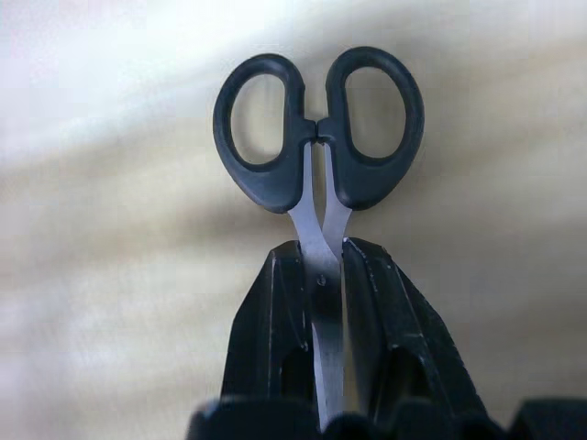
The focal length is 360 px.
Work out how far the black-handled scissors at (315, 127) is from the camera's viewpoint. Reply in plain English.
The depth at the black-handled scissors at (315, 127) is 10.3 cm.
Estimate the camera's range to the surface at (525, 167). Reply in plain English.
The z-distance from the camera to the surface at (525, 167) is 10.7 cm.
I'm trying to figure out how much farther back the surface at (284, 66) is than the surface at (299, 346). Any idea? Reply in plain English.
Subtracting the depth of the surface at (299, 346) from that of the surface at (284, 66) gives 4.1 cm.
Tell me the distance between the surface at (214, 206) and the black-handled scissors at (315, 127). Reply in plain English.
The actual distance between the surface at (214, 206) and the black-handled scissors at (315, 127) is close to 4.3 cm.
